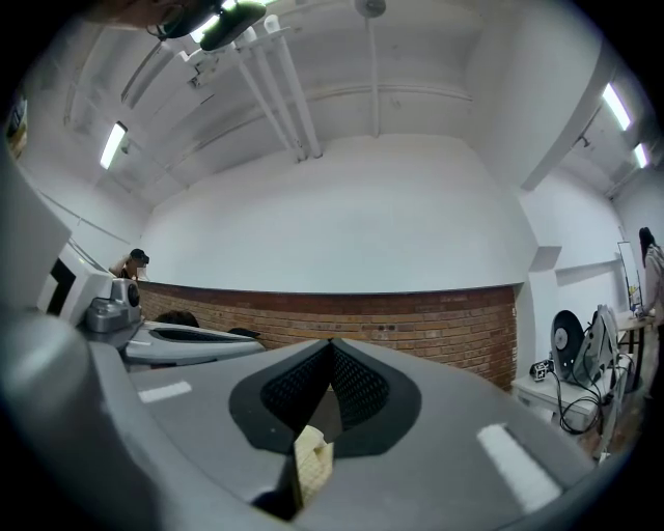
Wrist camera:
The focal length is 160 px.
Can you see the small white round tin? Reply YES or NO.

NO.

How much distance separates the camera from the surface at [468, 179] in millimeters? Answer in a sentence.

Its depth is about 1050 mm.

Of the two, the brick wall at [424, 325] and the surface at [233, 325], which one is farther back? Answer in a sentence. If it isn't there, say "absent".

The surface at [233, 325] is more distant.

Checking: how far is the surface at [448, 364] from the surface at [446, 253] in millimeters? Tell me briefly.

Close to 777 mm.

